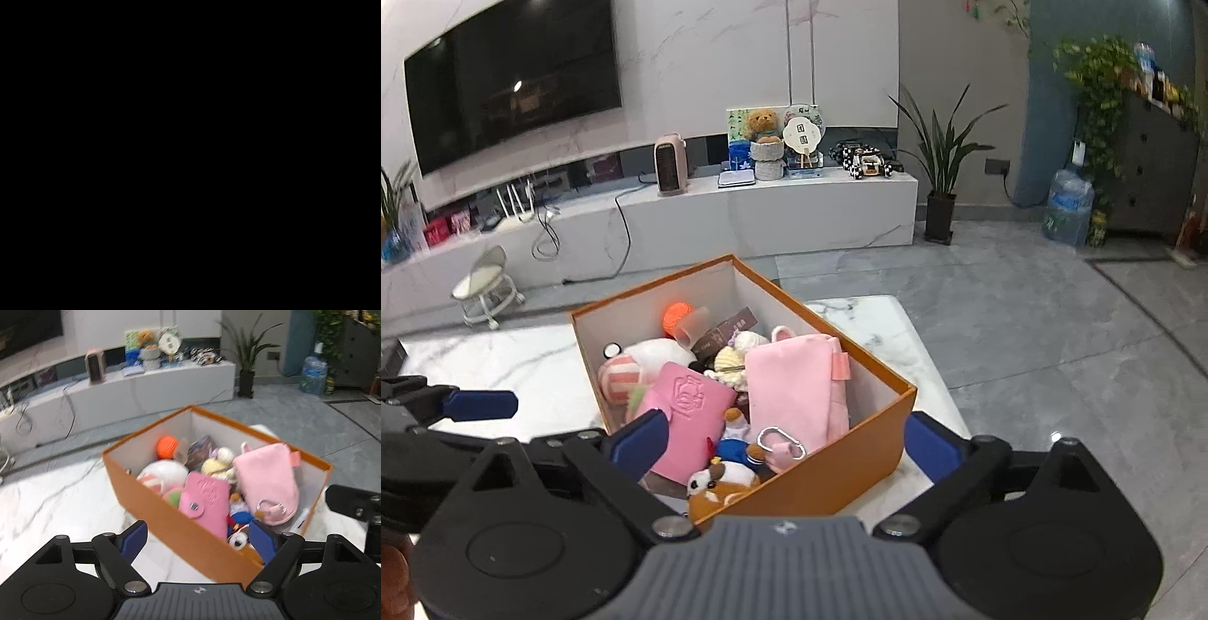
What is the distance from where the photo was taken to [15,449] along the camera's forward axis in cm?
120.1

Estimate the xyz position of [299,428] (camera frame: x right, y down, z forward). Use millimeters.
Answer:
(751, -261, 1347)

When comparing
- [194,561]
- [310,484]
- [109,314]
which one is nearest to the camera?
[194,561]

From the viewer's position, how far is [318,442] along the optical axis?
121.7 centimetres

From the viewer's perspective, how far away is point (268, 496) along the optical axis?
296mm

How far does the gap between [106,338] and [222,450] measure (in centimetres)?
143.4

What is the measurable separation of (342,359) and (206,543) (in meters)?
2.433

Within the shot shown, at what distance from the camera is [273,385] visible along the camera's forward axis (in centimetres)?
201.7

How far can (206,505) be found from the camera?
11.25 inches

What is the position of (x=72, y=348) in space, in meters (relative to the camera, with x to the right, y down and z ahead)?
(-0.845, -0.838, 1.210)

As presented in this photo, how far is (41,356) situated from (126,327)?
65.3cm

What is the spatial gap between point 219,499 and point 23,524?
1.302ft

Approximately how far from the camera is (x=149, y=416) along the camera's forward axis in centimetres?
148.6

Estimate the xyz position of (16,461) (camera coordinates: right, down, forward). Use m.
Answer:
(-1.246, -0.046, 1.170)

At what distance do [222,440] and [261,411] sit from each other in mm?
1265

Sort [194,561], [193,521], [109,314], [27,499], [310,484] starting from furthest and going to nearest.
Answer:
1. [109,314]
2. [27,499]
3. [310,484]
4. [194,561]
5. [193,521]

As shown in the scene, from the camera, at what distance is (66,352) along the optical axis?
1208mm

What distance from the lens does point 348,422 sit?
1465 mm

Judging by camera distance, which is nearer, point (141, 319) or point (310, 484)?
point (310, 484)

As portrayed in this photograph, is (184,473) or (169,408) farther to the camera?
(169,408)

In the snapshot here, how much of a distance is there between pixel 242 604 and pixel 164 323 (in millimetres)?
1709

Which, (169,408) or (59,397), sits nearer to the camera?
(59,397)

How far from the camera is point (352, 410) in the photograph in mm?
1683
